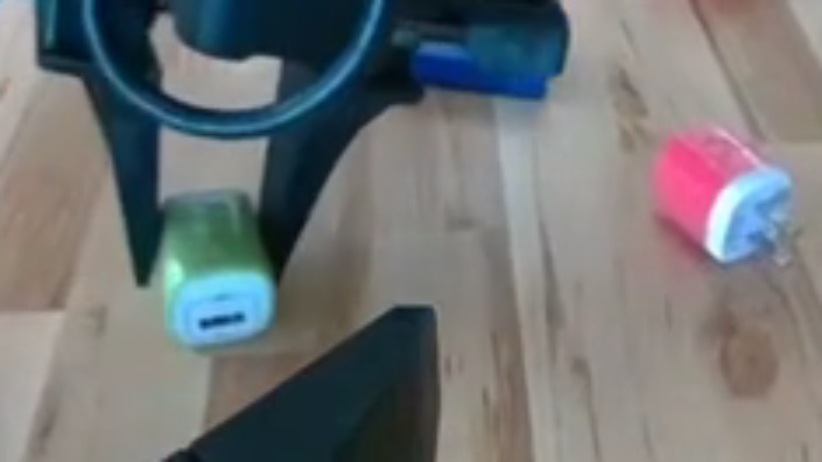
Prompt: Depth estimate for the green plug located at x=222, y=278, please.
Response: That's 313 mm.

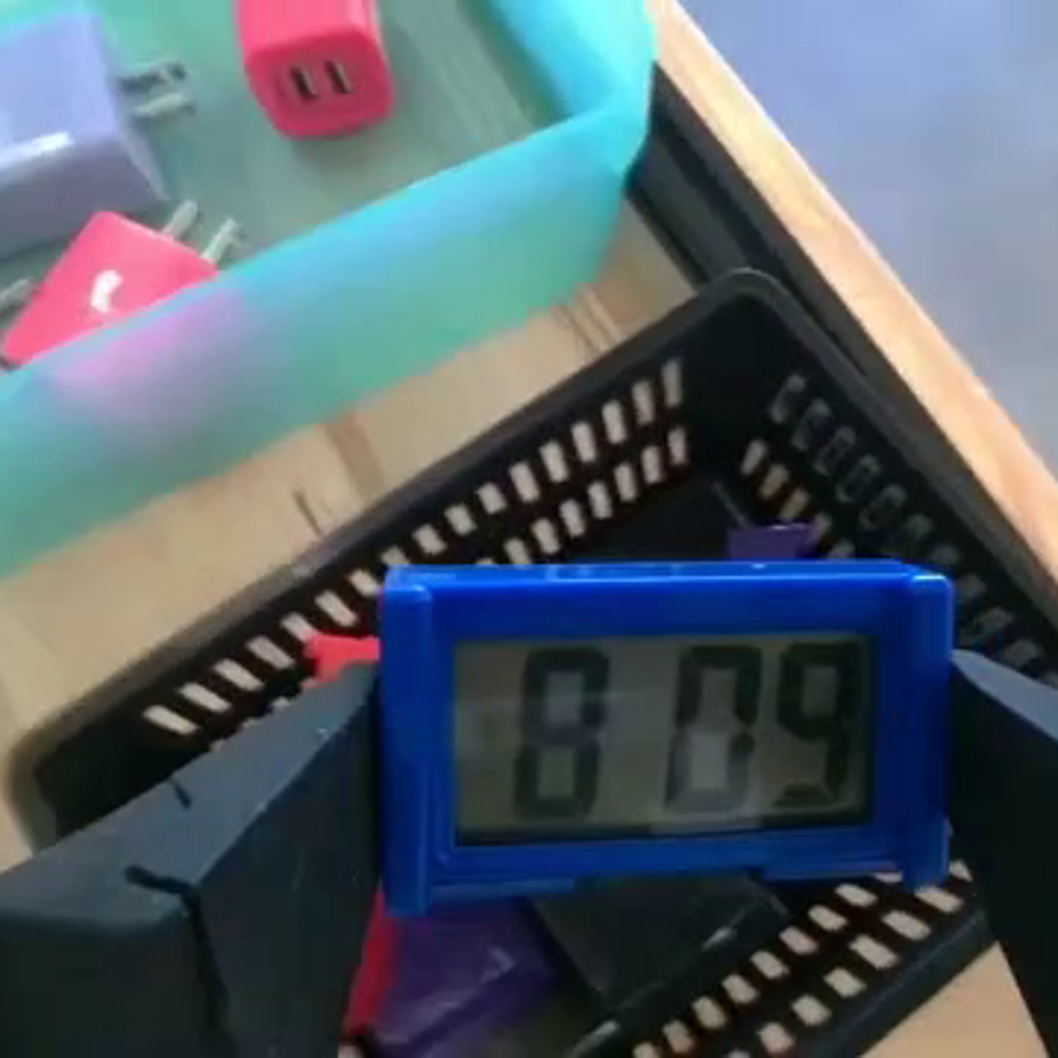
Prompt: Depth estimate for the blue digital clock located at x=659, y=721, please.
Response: That's 94 mm.

